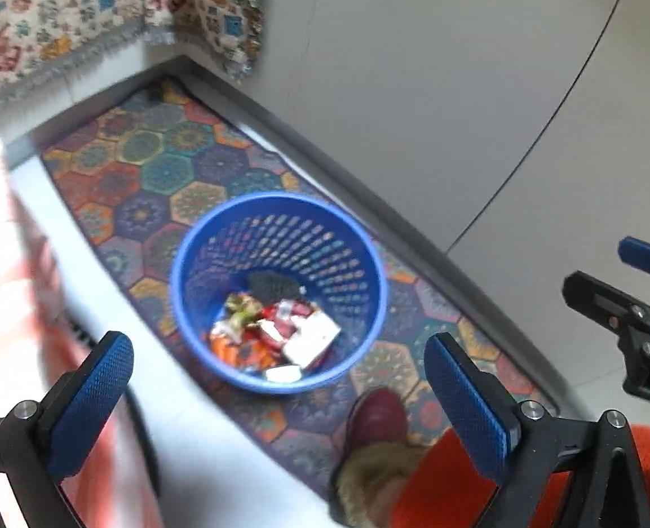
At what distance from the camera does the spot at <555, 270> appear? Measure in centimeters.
I'd estimate 47.5 centimeters.

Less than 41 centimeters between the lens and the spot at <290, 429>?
no

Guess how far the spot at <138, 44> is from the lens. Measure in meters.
The camera is 0.686 meters from the spot at <138, 44>.

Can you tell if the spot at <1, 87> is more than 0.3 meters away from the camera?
yes

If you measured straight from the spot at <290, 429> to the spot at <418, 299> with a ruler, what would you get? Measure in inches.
They're about 14.1 inches apart.

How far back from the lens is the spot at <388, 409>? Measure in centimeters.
About 53.2 centimeters from the camera.

